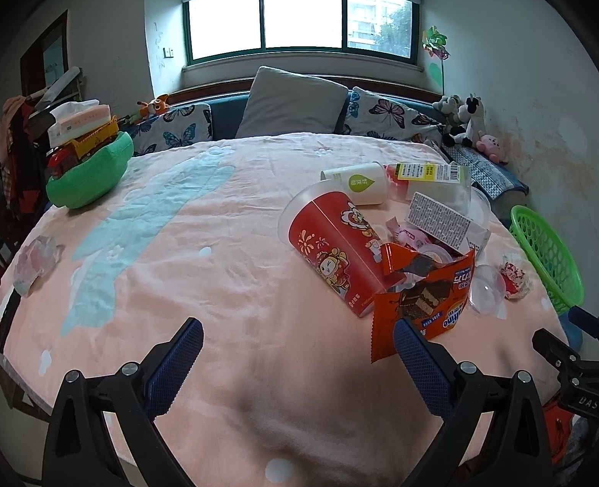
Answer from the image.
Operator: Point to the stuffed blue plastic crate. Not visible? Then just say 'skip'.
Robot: skip
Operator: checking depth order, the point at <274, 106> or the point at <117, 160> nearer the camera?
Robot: point at <117, 160>
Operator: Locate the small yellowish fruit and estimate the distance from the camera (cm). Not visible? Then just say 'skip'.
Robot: skip
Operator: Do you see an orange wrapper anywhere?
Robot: yes
